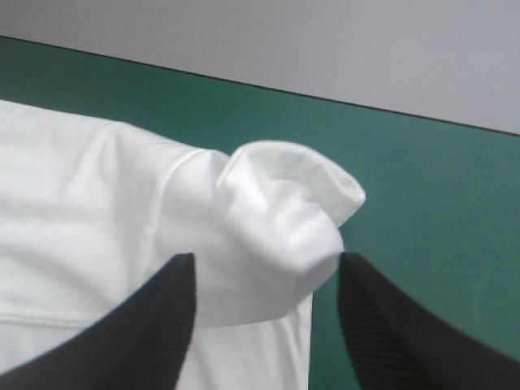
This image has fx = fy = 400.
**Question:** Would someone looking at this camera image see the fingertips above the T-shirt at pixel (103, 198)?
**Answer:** No.

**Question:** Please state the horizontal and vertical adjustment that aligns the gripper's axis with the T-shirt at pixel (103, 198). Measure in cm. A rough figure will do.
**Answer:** Move the gripper 12 centimeters to the left and 5 centimeters down.

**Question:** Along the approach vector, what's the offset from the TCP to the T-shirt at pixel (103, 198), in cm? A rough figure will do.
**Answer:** Approximately 17 centimeters.

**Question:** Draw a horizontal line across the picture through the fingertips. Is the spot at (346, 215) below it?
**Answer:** No.

